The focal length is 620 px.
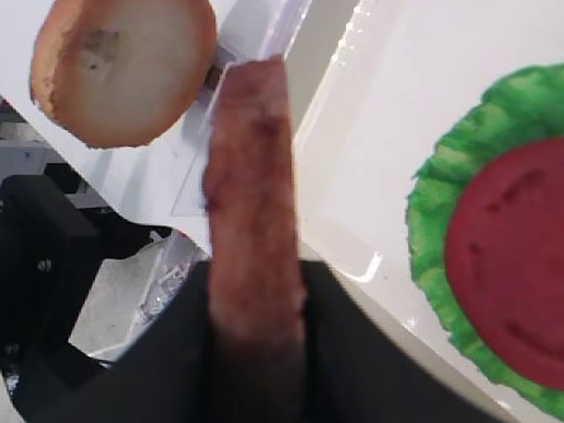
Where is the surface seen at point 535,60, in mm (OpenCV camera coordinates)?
(95, -57, 235)

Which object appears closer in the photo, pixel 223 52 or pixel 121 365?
pixel 121 365

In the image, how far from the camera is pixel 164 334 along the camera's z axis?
90 mm

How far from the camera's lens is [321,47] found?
11.04 inches

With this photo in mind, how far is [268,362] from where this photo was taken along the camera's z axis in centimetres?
9.2

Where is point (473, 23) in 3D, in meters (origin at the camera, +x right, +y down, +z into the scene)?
(0.077, -0.075, 0.248)

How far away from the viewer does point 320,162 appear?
296 mm

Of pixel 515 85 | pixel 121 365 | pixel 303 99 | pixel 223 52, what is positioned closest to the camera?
pixel 121 365

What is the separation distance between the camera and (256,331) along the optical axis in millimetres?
91

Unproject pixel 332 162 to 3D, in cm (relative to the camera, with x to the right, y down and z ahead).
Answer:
(2.4, -2.3, 29.2)

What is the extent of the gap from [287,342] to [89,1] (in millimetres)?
207

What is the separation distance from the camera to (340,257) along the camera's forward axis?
11.51 inches

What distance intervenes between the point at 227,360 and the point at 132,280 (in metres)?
1.794

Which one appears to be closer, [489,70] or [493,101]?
[493,101]

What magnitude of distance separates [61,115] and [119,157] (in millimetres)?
119

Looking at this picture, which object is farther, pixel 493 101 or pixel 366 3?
pixel 366 3

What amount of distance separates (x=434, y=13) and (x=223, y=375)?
0.208m

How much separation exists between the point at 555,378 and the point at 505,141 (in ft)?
0.263

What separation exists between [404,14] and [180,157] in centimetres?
15.4

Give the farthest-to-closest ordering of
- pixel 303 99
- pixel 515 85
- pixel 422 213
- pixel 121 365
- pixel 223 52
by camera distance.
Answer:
pixel 223 52 → pixel 303 99 → pixel 422 213 → pixel 515 85 → pixel 121 365

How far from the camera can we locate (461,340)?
0.753 ft

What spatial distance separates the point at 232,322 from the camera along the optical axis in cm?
9.2

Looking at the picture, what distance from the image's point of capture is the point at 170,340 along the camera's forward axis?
0.088m
